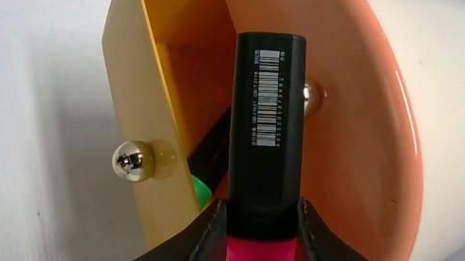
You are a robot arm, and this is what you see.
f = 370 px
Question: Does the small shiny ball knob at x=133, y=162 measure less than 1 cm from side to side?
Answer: No.

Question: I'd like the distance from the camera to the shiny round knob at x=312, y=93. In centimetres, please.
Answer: 17.4 cm.

